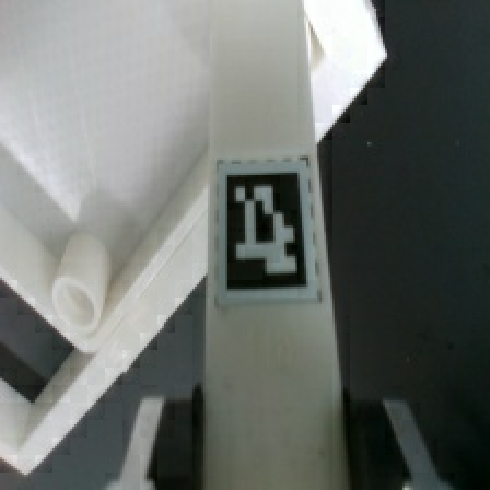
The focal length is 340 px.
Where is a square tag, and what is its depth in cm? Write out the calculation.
Location: (265, 246)
Opposite edges: (218, 233), (312, 229)
Size in the image = sqrt((312 - 218)^2 + (233 - 229)^2) = 94 px
Physical size ≈ 2.4 cm
Distance = focal length * physical size / size in the image = 340 * 2.4 / 94 = 8.7 cm
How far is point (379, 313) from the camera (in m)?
0.277
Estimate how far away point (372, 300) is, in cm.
27.1
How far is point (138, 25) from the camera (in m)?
0.187
